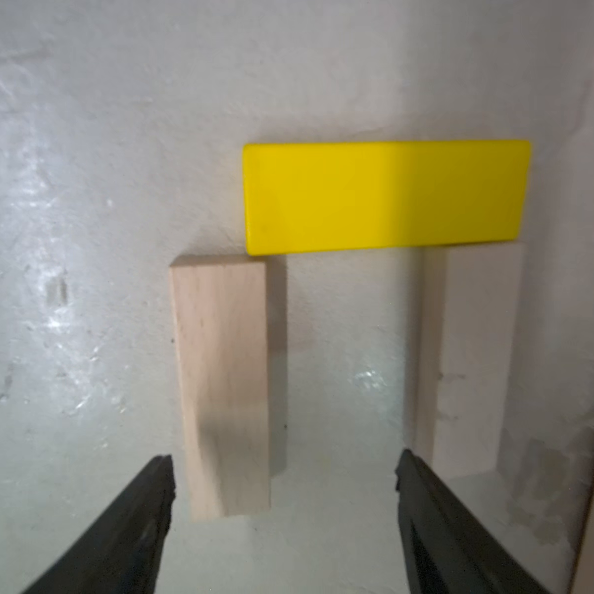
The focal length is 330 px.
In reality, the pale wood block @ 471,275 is 32 millimeters wide.
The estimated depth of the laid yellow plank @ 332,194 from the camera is 100 millimeters.
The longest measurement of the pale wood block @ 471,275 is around 88 millimeters.
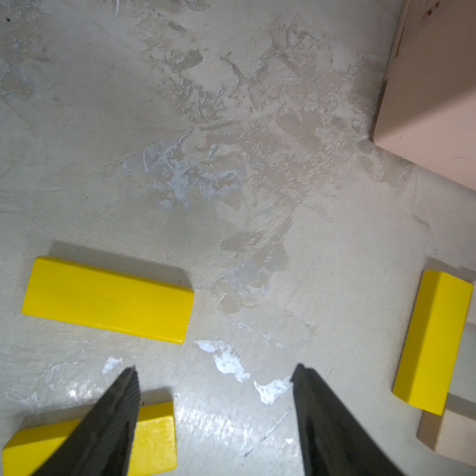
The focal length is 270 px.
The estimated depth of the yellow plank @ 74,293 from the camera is 149 millimeters.
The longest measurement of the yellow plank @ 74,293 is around 89 millimeters.
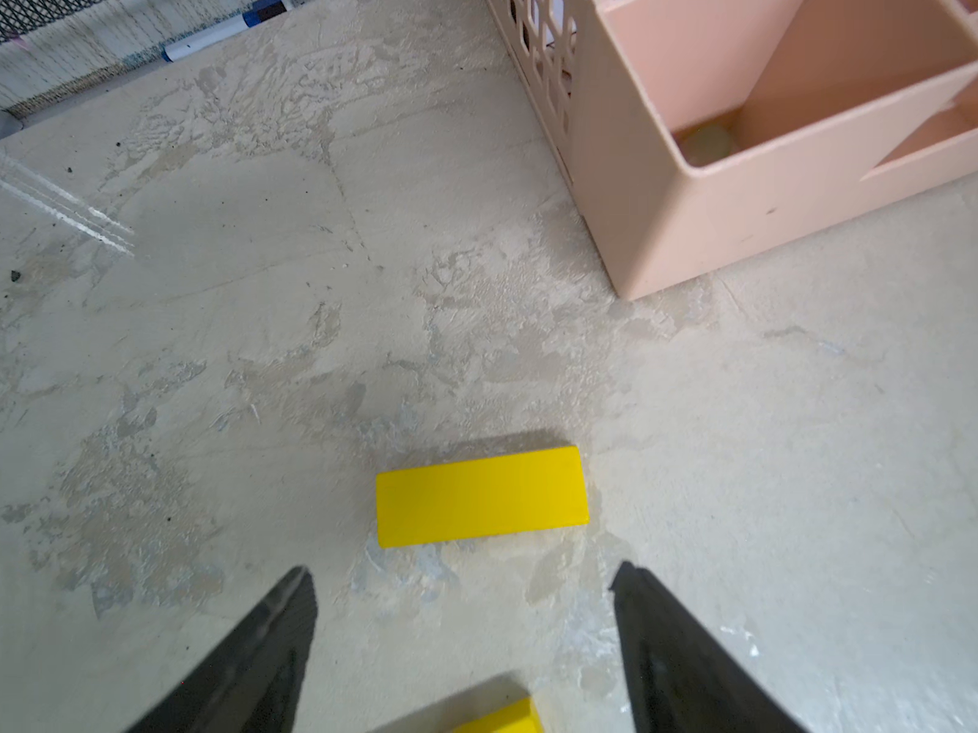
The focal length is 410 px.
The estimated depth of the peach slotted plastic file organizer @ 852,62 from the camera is 138 millimeters.
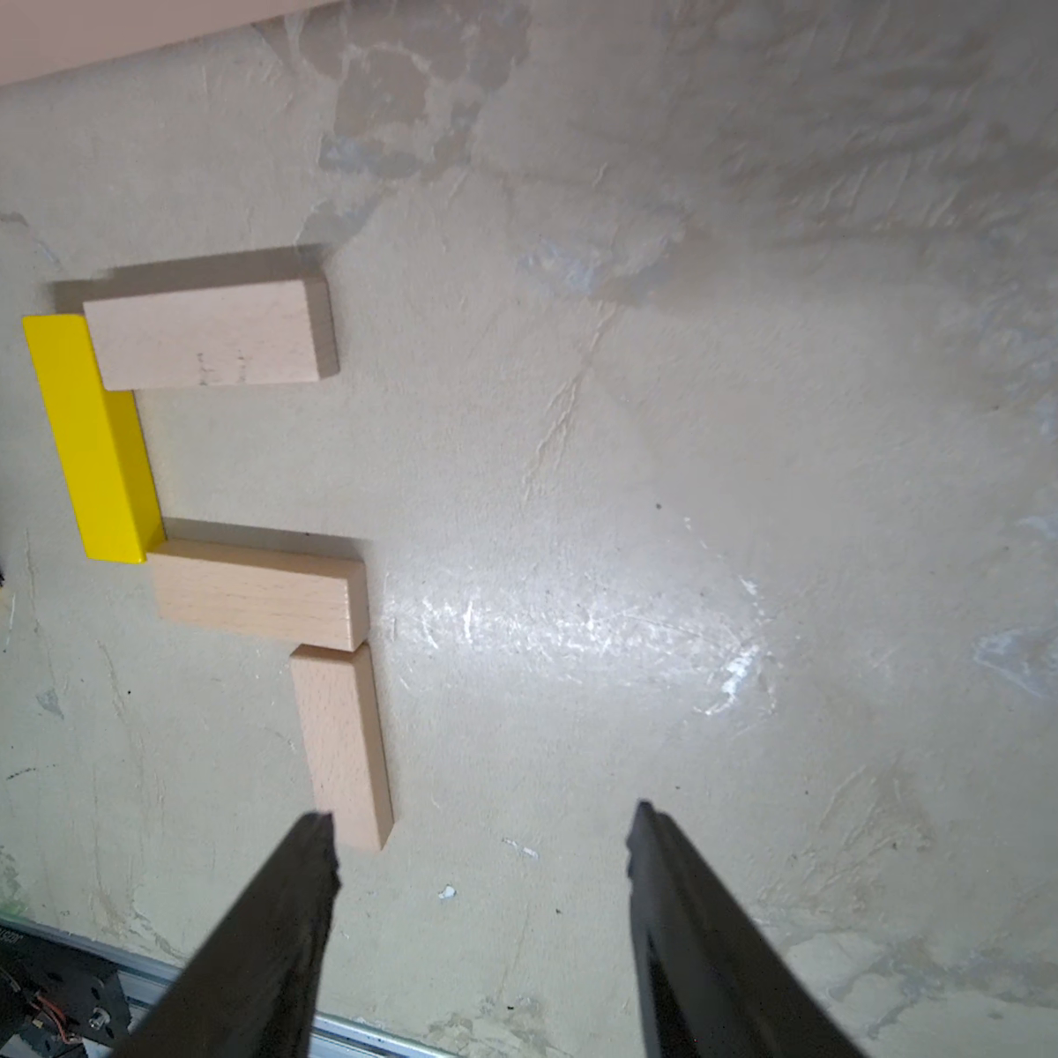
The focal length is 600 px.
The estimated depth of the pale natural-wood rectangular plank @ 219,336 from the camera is 198 millimeters.
